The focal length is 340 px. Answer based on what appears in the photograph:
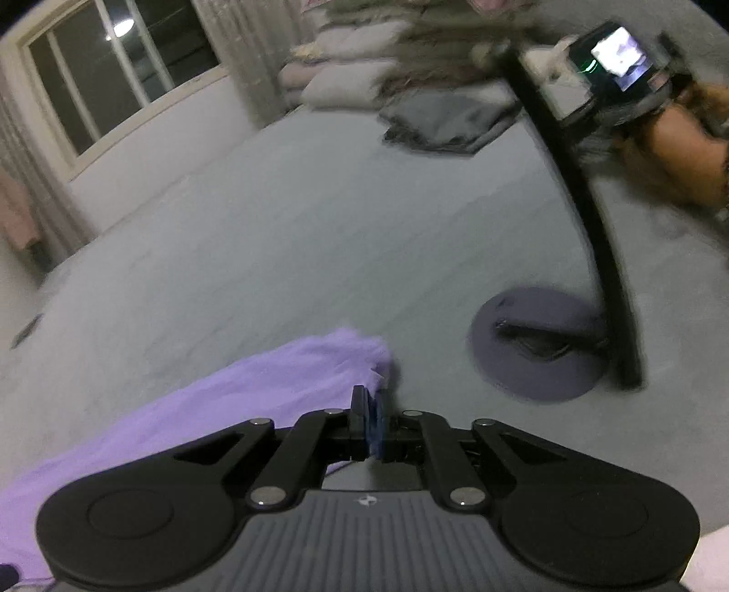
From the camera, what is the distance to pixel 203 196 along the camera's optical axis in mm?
698

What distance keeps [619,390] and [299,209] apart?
1.305 feet

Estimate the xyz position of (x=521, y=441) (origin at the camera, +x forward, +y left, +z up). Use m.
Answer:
(0.078, -0.041, -0.033)

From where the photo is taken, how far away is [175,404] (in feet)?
0.717

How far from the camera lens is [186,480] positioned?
0.182ft

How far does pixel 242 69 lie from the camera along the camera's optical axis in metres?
1.751

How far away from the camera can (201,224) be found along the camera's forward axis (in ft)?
1.773

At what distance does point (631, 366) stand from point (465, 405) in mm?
91

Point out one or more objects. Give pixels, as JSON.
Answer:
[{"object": "window", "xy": [114, 77]}]

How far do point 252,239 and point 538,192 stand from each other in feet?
1.095

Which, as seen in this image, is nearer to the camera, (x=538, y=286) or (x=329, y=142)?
(x=538, y=286)

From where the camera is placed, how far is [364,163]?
0.467 m

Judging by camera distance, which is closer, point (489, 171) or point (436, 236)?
point (436, 236)

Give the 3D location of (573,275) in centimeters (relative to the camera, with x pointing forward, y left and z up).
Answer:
(20.1, -14.4, 2.8)

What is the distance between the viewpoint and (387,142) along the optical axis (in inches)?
19.80

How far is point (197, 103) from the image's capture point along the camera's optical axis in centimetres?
182.9

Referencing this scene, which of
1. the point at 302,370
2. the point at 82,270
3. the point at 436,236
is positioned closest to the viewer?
the point at 302,370

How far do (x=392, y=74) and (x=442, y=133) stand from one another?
437 mm
